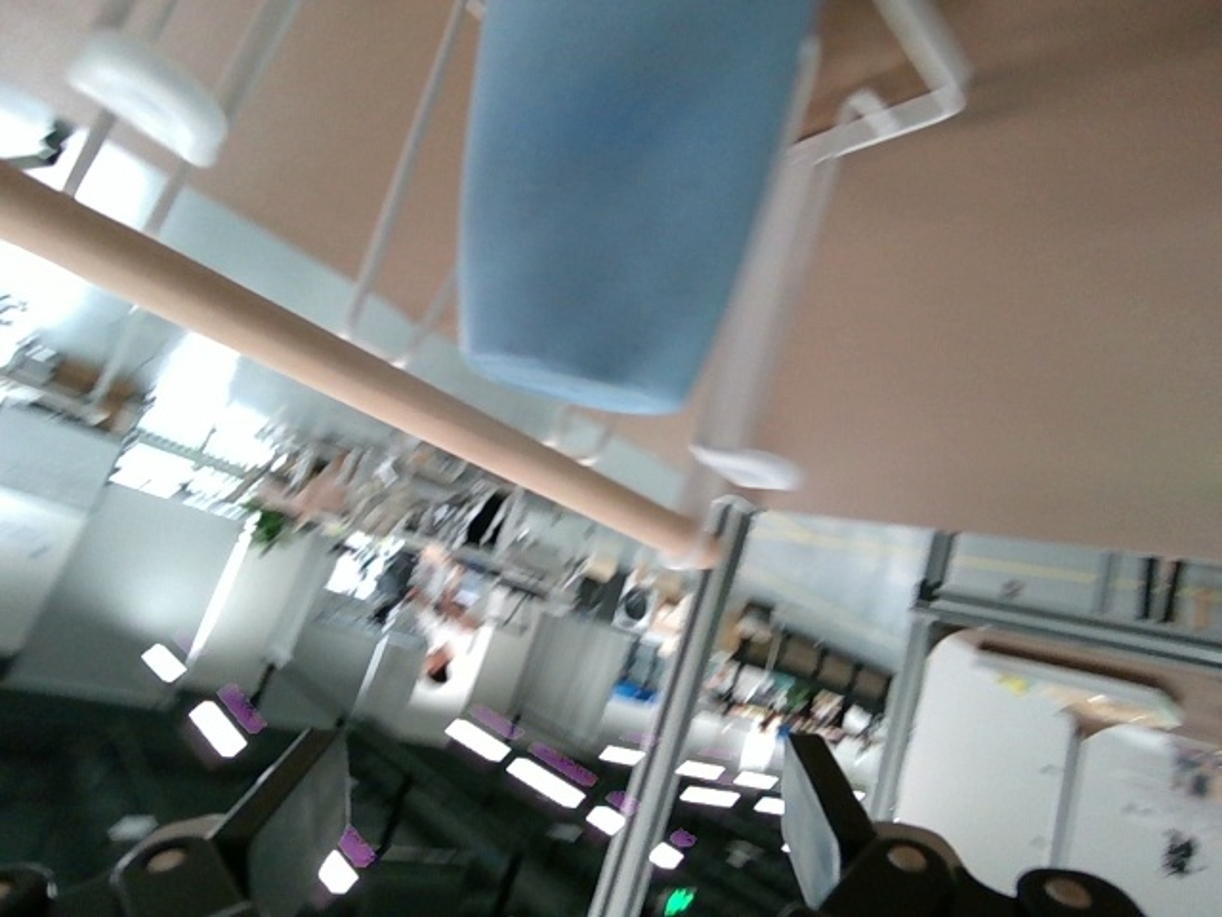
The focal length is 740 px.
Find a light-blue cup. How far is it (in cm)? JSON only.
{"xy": [623, 190], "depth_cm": 15.6}
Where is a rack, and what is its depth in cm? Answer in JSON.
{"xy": [934, 56], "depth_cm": 23.3}
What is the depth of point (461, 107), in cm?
33.7
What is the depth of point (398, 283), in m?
0.575
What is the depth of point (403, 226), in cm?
47.4
